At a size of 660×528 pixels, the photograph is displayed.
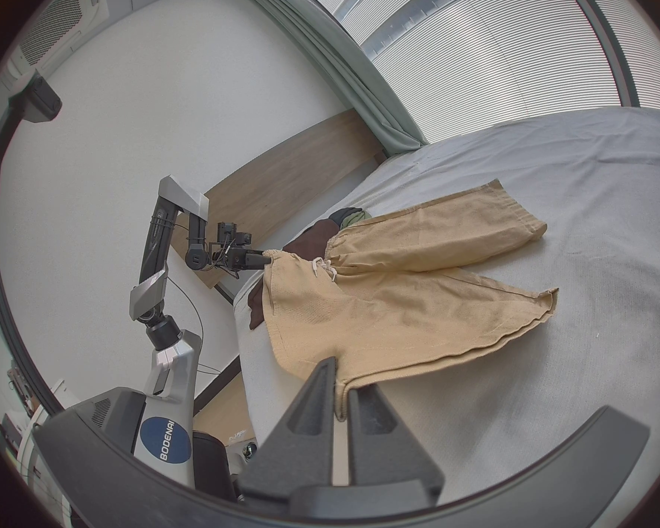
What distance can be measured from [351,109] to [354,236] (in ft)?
4.051

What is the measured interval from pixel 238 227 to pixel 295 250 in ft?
1.653

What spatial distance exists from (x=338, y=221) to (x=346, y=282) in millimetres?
324

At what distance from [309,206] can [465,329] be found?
1070 millimetres

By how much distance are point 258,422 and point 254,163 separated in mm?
1114

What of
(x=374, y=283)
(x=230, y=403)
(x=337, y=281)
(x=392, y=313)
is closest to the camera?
(x=392, y=313)

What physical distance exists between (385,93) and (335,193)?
731 mm

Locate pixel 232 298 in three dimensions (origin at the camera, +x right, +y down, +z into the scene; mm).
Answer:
(-520, 182, 966)

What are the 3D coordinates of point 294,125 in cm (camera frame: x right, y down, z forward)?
(-23.3, -87.1, 104.4)

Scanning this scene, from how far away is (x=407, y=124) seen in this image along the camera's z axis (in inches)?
40.12

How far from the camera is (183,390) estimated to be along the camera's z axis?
27.2 cm

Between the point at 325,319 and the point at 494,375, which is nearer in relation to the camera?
the point at 494,375

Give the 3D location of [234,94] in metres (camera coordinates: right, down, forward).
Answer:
(-0.588, -1.008, 0.847)

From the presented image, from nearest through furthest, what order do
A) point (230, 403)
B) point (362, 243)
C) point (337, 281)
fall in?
point (337, 281) → point (362, 243) → point (230, 403)

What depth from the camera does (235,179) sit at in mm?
922

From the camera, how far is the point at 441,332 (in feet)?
0.617

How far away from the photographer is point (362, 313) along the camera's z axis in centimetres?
28.7

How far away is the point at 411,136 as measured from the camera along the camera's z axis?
3.491 ft

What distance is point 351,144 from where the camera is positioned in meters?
1.191

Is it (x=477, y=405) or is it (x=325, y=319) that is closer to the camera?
(x=477, y=405)

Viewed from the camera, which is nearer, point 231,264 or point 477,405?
point 477,405

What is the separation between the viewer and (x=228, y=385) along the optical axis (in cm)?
108.3

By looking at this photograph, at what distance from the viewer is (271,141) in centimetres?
100.3
